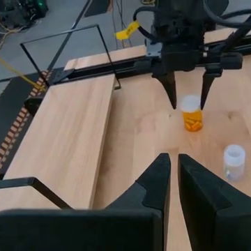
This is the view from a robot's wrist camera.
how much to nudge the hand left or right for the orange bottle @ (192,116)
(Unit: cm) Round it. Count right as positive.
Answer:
+7
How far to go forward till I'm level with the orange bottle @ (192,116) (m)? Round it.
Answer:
0.32
